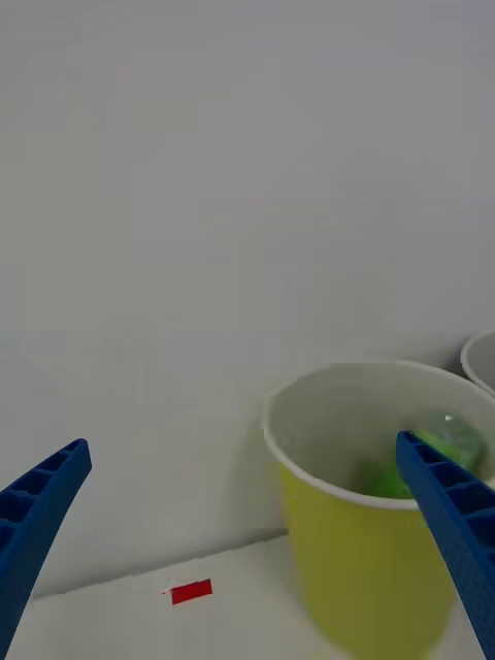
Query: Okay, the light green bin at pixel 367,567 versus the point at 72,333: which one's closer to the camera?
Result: light green bin at pixel 367,567
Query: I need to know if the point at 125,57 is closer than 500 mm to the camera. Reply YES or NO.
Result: YES
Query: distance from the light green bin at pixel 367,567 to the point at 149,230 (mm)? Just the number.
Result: 326
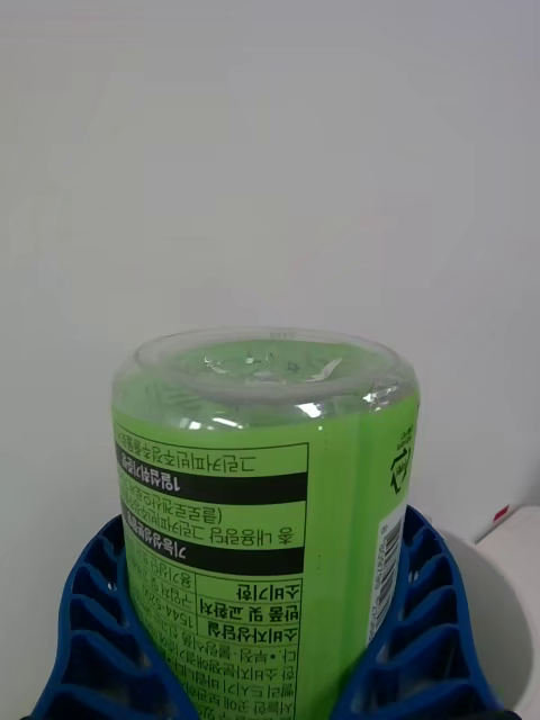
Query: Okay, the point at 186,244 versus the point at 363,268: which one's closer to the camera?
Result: point at 186,244
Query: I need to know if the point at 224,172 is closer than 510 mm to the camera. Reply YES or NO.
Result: YES
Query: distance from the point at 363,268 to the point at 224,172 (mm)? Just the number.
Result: 143
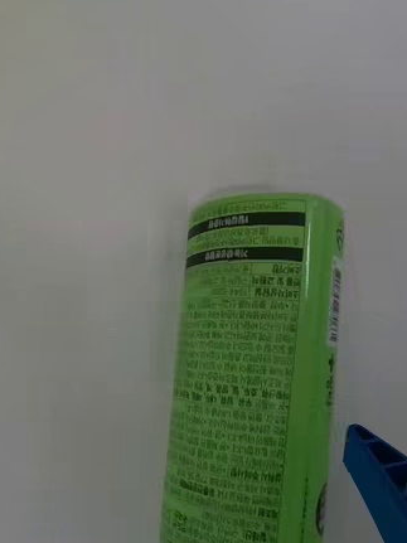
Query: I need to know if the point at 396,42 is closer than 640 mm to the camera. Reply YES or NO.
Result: YES
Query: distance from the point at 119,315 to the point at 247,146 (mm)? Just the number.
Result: 103
